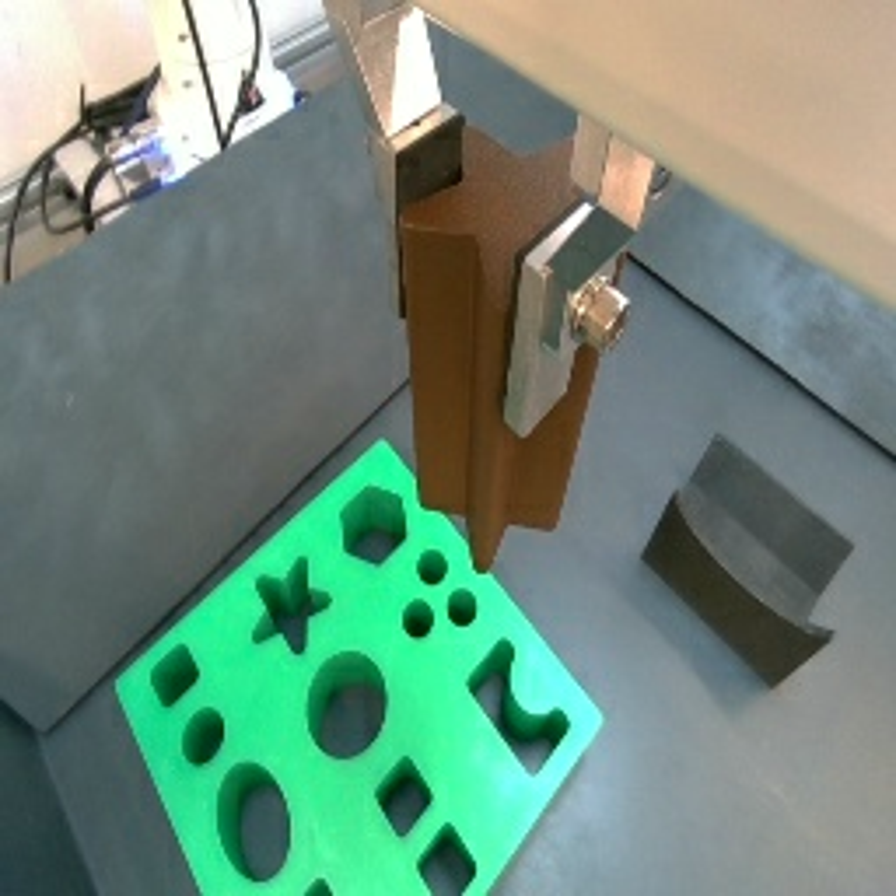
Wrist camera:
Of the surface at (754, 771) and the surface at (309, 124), the surface at (309, 124) is higher.
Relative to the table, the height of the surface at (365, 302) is 6 centimetres.
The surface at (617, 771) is 0 centimetres above the table.
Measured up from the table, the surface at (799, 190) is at 37 centimetres.
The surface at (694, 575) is 3 centimetres above the table.
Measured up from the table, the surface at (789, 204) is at 37 centimetres.
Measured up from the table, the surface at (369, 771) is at 5 centimetres.
